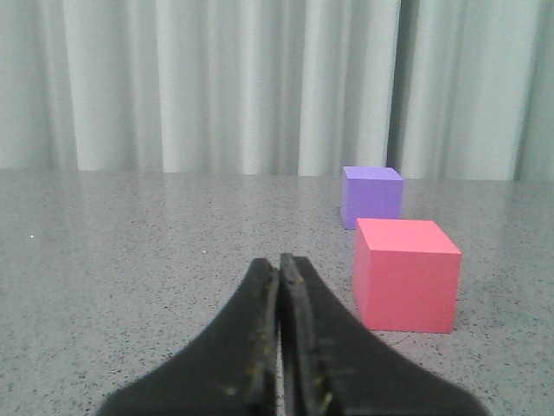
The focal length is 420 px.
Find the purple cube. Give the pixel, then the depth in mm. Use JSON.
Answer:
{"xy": [371, 196], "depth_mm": 471}

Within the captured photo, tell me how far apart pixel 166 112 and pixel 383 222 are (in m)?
0.478

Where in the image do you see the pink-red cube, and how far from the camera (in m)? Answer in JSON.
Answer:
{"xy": [406, 273], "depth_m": 0.284}

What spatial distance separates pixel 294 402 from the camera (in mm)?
85

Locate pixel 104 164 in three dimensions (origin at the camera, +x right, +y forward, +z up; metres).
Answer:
(-0.298, 0.734, 0.042)

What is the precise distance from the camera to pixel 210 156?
2.462ft

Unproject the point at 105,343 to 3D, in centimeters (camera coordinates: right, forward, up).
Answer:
(-11.2, 27.7, -10.0)

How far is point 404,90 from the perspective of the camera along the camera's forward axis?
2.296 feet

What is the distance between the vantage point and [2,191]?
60.2 centimetres

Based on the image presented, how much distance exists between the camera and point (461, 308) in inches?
12.82

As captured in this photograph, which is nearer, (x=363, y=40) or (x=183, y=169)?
(x=363, y=40)

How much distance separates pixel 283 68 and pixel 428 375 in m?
0.682

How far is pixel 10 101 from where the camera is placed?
0.710m

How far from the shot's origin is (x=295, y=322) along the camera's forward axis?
0.288 ft

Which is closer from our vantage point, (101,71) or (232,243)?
(232,243)

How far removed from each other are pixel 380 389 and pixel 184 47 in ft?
2.275

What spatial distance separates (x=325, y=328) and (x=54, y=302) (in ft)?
1.011

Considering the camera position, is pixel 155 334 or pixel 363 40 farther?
pixel 363 40

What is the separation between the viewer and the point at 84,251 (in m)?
0.413
